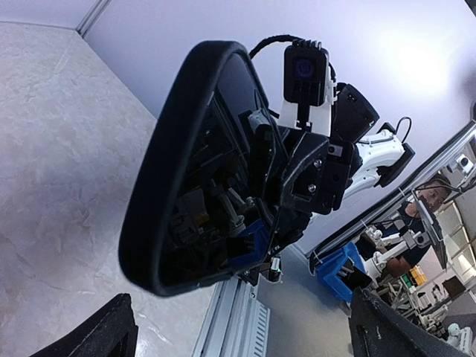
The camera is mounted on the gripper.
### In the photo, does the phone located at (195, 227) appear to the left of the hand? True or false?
true

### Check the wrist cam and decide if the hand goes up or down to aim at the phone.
up

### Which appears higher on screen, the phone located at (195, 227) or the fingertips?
the phone located at (195, 227)

